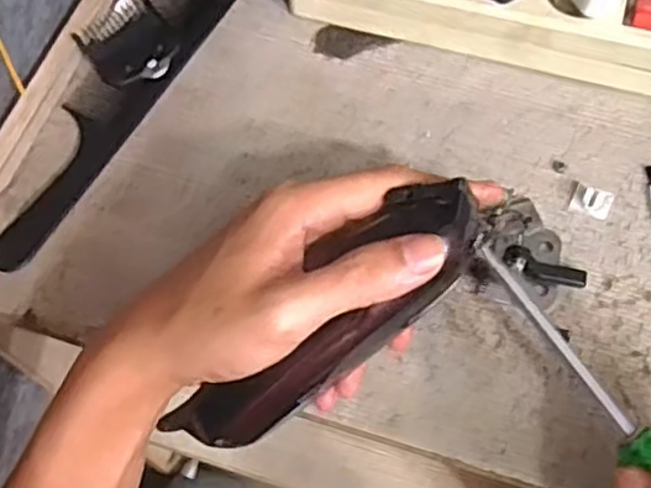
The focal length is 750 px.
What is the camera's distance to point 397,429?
34.5 centimetres

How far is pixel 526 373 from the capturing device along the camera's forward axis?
1.159 feet

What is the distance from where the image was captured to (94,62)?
1.480ft

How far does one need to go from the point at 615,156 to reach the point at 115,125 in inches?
10.82

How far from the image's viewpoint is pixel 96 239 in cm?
40.4

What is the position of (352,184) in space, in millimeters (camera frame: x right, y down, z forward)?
(12, -25, 324)

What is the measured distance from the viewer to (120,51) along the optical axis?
452 mm

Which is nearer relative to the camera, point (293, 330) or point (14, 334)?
point (293, 330)

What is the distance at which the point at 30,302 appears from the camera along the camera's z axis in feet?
1.270

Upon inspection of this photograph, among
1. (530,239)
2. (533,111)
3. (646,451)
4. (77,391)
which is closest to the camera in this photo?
(646,451)

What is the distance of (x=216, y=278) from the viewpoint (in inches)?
12.15

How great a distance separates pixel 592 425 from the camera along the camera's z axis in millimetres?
339

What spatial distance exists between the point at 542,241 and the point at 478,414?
0.320ft

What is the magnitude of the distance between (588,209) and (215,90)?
216mm

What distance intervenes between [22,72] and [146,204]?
4.13 inches

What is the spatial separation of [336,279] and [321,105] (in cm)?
16.6

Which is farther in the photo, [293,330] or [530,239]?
[530,239]

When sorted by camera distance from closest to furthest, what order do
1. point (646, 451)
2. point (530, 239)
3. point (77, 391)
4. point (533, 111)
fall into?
point (646, 451) < point (77, 391) < point (530, 239) < point (533, 111)

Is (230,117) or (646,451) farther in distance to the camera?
(230,117)

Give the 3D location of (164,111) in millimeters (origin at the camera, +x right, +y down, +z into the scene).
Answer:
(-89, -73, 436)

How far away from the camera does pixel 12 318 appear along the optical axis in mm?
385

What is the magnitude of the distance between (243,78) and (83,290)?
150mm

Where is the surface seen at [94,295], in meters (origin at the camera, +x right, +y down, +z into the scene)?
(-0.116, 0.027, 0.389)
